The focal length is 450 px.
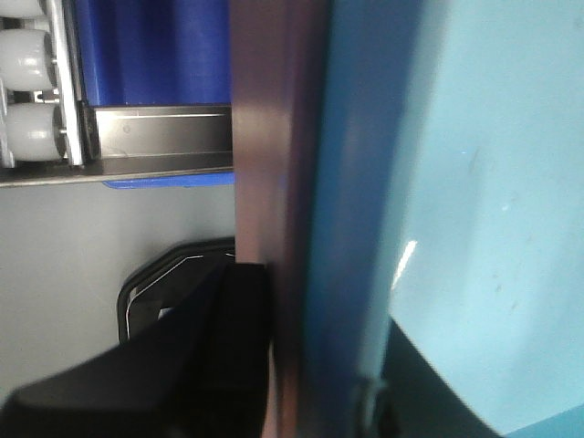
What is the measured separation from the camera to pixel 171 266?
0.892 m

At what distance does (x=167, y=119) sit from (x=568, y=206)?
0.214m

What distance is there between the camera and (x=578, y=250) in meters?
0.209

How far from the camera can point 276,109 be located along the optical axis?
0.092 meters

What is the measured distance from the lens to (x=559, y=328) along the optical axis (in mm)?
221

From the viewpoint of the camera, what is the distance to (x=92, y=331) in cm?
96.1

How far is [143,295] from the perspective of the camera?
2.877 feet

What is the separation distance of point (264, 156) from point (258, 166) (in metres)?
0.010

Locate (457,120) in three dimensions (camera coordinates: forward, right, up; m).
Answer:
(0.170, 0.066, 0.029)

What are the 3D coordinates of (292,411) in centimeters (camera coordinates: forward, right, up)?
(9.4, 0.2, -4.4)

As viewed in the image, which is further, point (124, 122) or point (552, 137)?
point (124, 122)

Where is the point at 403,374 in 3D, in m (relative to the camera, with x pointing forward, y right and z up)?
(0.071, 0.019, -0.028)

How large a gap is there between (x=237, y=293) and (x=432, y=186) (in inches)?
4.31

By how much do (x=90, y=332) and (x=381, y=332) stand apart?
1.017m

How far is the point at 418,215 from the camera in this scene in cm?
18.6

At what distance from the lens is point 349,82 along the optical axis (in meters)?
0.061

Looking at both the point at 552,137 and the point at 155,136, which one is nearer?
the point at 552,137

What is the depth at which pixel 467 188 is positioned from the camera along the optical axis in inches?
7.09

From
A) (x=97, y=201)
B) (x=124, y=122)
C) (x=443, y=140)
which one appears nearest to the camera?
(x=443, y=140)

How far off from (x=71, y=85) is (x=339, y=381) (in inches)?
9.31

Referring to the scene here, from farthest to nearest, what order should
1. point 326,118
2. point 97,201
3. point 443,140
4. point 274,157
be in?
1. point 97,201
2. point 443,140
3. point 274,157
4. point 326,118

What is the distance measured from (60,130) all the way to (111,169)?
34mm

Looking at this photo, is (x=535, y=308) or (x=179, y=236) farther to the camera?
(x=179, y=236)
